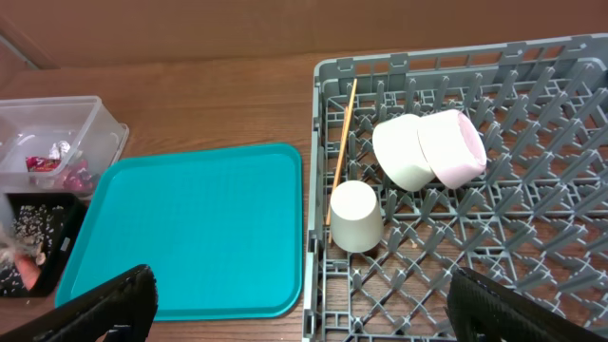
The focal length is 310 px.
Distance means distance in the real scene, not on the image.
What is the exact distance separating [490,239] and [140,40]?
87.0cm

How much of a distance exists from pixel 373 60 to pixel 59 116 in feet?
2.244

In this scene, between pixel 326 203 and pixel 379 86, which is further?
pixel 379 86

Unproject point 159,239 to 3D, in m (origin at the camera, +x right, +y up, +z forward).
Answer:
(-0.249, -0.123, 0.537)

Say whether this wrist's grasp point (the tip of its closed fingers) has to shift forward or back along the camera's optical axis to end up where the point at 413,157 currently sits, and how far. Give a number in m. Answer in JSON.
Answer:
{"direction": "forward", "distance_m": 0.325}

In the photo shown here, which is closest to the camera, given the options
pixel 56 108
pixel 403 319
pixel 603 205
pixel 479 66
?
pixel 403 319

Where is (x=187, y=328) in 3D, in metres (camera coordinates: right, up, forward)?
(-0.170, -0.236, 0.456)

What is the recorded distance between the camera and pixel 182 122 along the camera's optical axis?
0.686 m

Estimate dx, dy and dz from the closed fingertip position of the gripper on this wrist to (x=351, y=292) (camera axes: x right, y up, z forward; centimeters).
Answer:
(7.2, -13.8, 34.1)

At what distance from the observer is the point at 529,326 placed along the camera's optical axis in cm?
6.3

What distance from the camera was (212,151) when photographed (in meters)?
0.607

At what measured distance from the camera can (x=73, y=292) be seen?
511 mm

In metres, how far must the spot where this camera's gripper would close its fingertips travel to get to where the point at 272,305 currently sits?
0.394

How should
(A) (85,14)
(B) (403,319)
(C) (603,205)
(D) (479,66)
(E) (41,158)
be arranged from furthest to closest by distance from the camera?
(A) (85,14), (E) (41,158), (D) (479,66), (C) (603,205), (B) (403,319)

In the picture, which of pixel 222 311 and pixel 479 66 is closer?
pixel 222 311

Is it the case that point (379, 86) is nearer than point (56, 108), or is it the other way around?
point (379, 86)

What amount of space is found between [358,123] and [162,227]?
1.333 ft

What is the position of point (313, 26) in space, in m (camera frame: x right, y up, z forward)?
(0.027, 0.315, 0.673)

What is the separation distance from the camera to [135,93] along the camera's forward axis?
768mm

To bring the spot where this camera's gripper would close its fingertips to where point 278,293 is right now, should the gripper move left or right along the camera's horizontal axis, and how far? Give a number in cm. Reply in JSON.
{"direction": "left", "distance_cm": 3.3}

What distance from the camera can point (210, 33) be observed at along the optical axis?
72.8cm

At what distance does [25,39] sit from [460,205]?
1134mm

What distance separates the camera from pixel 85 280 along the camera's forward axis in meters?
0.519

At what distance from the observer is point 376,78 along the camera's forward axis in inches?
22.87

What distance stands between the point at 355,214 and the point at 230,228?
0.813ft

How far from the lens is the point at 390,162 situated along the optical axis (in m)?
0.430

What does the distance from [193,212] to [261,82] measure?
1.101 feet
